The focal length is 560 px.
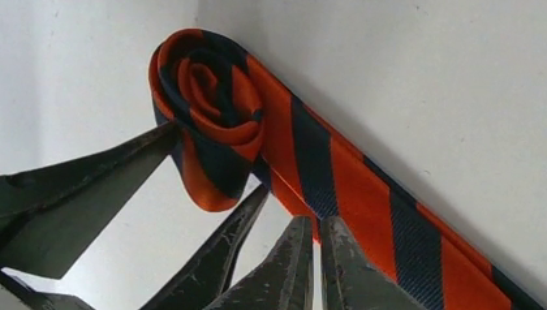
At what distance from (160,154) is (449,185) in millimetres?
116

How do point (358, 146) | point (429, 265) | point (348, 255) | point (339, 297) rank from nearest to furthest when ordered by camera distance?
point (339, 297)
point (348, 255)
point (429, 265)
point (358, 146)

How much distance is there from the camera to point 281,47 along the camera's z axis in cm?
23.5

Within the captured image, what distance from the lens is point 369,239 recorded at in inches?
8.40

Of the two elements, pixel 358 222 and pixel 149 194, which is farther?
pixel 149 194

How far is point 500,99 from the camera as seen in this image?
0.575 feet

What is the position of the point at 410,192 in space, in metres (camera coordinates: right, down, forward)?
(0.052, 0.014, 0.207)

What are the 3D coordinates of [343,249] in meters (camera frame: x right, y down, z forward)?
(0.014, 0.019, 0.114)

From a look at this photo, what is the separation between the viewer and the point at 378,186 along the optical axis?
20.8cm

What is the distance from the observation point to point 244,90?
238mm

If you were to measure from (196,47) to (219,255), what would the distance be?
9.7 cm

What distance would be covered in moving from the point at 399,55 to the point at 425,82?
0.014 meters

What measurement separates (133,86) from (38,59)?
10.9 centimetres

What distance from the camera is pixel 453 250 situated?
193 mm

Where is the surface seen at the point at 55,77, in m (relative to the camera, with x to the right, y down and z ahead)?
(-0.142, -0.051, 0.378)

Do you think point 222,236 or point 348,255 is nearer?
point 348,255

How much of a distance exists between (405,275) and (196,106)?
0.349 feet

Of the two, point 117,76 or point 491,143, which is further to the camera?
point 117,76

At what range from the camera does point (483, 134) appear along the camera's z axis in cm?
18.2

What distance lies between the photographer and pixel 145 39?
0.983ft

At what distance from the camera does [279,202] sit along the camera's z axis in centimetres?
25.6

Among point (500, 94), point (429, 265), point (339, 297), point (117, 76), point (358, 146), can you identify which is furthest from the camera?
point (117, 76)

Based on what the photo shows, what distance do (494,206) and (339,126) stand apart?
0.224 ft
